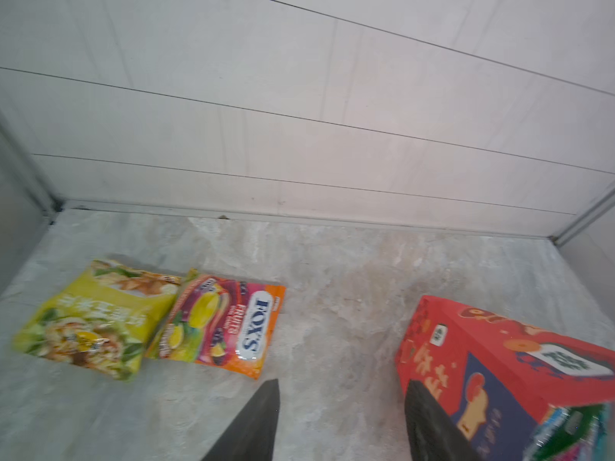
how much left or right till im lined up with the yellow packet at (92, 327)
Answer in metres. Just the number. Count right as positive.
-0.307
Along the approach vector, what's the offset from the TCP to the yellow packet at (92, 327)? Answer in metres. Just the number.
0.173
